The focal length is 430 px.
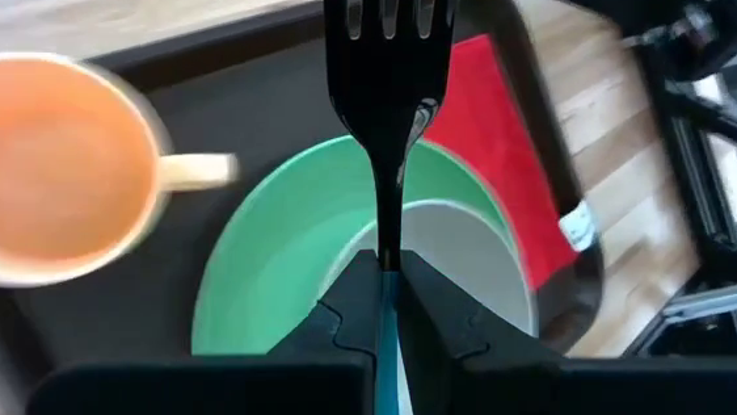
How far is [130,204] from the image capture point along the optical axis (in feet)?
0.770

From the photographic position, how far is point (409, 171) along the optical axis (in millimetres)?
314

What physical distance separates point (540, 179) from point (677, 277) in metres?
0.295

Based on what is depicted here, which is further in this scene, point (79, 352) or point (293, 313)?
point (293, 313)

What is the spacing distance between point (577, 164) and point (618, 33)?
18.2cm

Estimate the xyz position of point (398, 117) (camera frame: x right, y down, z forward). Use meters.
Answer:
(0.006, -0.020, 0.093)

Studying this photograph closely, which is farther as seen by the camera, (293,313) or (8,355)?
(293,313)

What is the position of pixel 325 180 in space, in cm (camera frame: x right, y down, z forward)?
(-2.9, -1.8, 28.5)

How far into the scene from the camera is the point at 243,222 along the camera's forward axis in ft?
0.791

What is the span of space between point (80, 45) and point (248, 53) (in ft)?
0.316

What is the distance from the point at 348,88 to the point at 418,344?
0.176 feet

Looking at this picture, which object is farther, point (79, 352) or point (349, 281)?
point (79, 352)

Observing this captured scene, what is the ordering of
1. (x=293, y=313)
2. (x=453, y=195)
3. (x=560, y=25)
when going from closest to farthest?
(x=293, y=313) → (x=453, y=195) → (x=560, y=25)

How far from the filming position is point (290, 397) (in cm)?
3.5

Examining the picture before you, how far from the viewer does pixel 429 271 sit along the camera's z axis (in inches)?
3.65

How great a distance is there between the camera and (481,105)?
14.78 inches

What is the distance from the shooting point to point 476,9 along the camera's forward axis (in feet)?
1.271

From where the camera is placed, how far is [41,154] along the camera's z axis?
0.217 metres

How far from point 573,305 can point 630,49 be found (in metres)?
0.319

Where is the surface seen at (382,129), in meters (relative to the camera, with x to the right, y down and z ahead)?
(0.003, -0.017, 0.093)

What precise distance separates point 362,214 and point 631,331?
1.250 ft

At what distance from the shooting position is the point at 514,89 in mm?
397

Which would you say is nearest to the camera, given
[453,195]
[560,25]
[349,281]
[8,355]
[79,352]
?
[349,281]
